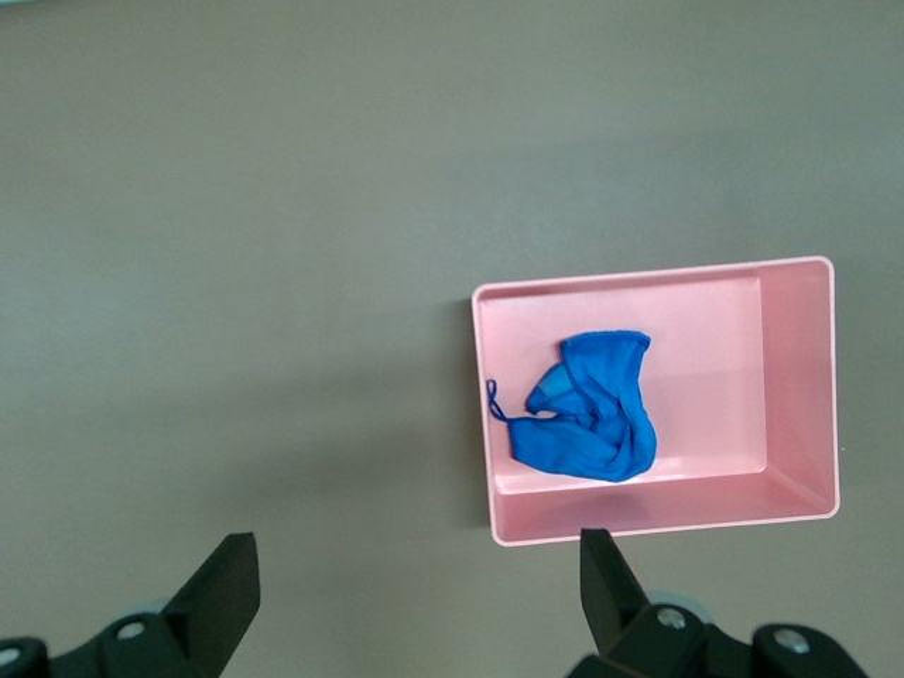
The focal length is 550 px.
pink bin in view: Yes.
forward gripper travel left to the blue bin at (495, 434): Not found.
